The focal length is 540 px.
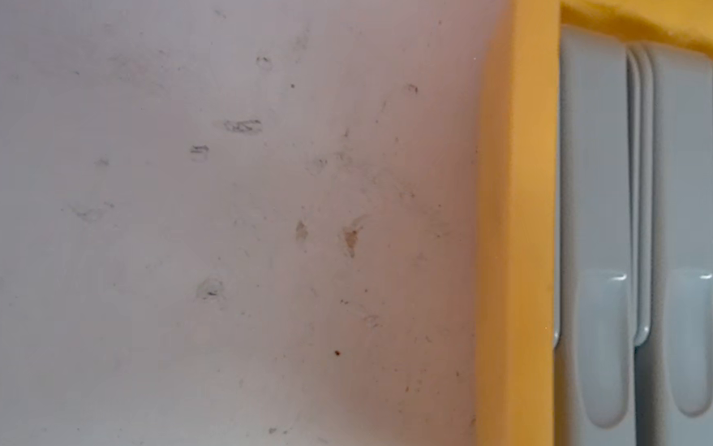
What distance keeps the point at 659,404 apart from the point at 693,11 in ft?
0.354

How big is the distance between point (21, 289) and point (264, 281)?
4.7 centimetres

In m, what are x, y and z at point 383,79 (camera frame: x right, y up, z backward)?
(0.009, 0.035, -0.154)

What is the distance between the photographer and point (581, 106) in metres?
0.118

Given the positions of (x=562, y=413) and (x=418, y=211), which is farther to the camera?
(x=418, y=211)

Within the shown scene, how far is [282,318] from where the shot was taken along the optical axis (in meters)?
0.145

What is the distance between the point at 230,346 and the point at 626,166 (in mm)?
103

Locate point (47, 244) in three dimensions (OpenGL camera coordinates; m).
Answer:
(-0.063, -0.006, -0.143)

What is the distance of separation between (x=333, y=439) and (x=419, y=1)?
0.364ft

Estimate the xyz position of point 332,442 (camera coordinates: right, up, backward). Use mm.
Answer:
(-6, -53, -143)

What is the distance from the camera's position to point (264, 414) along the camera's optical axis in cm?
14.3

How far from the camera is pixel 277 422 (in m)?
0.143

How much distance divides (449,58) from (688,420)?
109 mm

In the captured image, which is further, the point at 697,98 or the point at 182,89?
the point at 182,89

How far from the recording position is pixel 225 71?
150mm

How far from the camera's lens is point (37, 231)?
0.144 metres

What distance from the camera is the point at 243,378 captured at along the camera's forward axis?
5.64 inches

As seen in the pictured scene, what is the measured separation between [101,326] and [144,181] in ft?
0.105

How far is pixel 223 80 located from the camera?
150mm

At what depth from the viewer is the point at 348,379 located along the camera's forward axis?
14.5 cm
